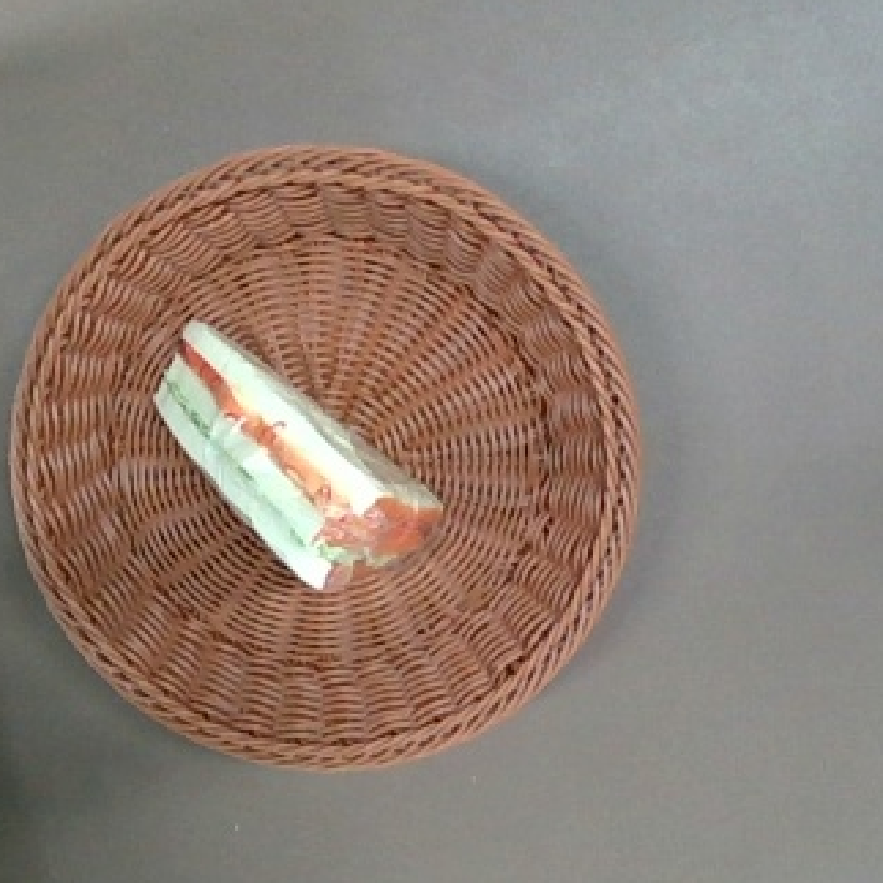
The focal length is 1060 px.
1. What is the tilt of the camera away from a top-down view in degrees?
8°
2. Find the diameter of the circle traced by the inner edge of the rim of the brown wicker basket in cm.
27.4 cm
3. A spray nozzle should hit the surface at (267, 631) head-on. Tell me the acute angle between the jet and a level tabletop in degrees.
88°
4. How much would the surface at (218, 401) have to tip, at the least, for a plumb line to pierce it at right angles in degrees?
51°
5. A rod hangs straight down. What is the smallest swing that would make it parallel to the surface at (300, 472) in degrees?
49°
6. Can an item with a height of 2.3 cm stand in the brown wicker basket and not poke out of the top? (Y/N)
Y
